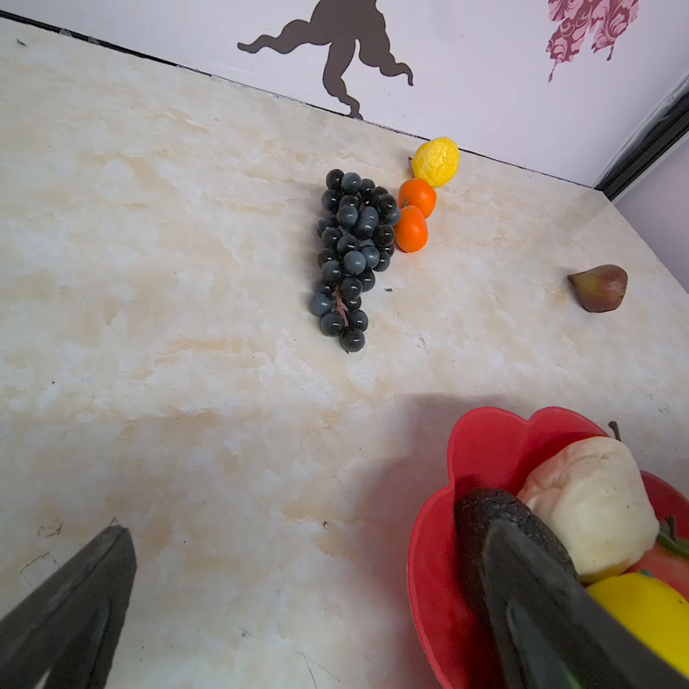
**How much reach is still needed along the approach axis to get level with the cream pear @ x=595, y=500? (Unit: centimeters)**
9.6

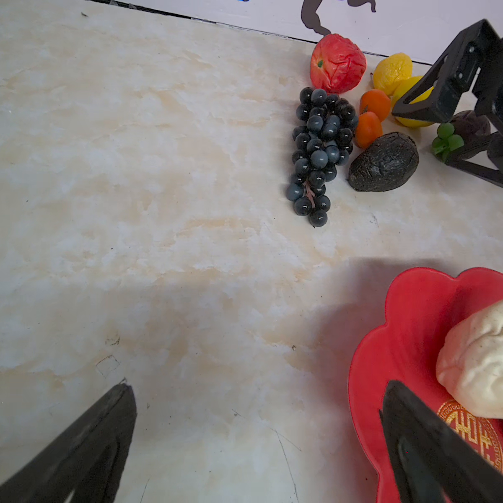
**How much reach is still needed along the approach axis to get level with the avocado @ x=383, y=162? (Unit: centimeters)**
24.7

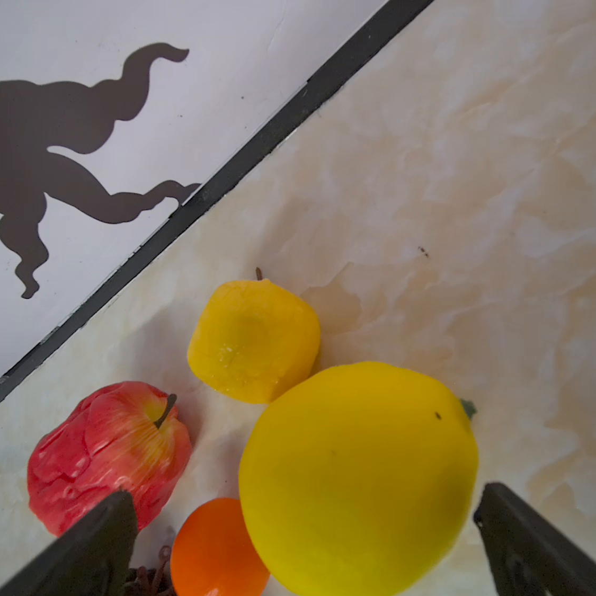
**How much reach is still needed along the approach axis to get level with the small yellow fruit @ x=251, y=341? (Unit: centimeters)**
5.5

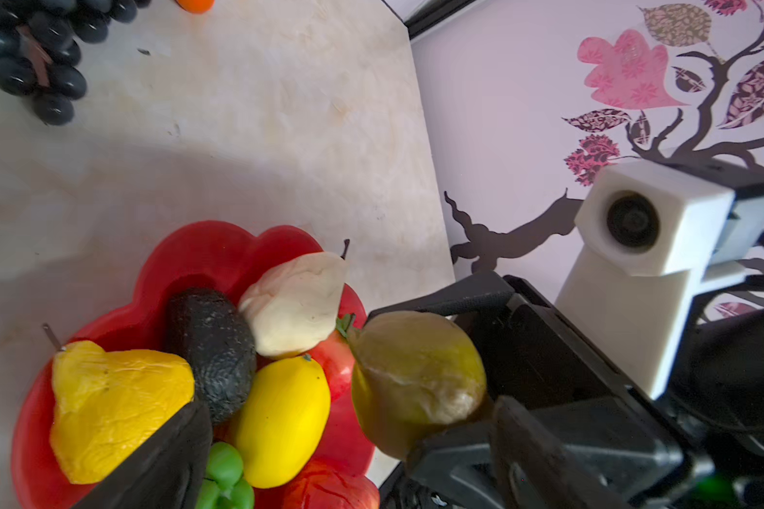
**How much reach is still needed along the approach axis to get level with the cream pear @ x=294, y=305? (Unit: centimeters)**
12.2

